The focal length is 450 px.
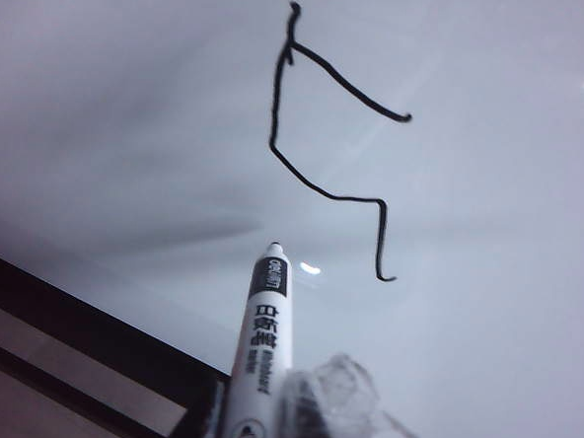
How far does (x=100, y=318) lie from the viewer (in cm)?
39.2

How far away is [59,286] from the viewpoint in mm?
397

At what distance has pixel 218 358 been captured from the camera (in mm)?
362

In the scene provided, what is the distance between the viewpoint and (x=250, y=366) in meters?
0.110

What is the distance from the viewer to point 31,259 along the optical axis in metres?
0.386

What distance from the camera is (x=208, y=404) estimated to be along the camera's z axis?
0.091 meters
